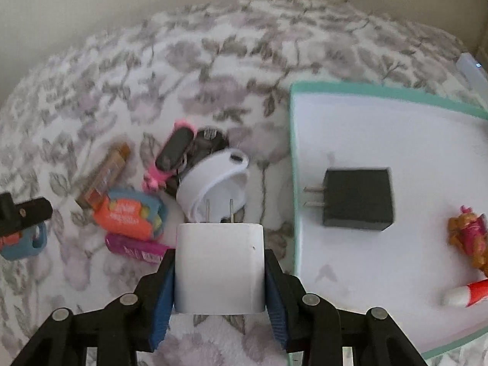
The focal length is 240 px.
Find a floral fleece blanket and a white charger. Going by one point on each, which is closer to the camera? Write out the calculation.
Floral fleece blanket: pixel (224, 67), depth: about 24.4 cm
White charger: pixel (220, 257), depth: about 9.7 cm
Compare the depths: 9.7 < 24.4
Closer to the camera: white charger
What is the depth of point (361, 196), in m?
0.14
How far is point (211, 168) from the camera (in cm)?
15.9
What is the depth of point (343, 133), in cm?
18.9
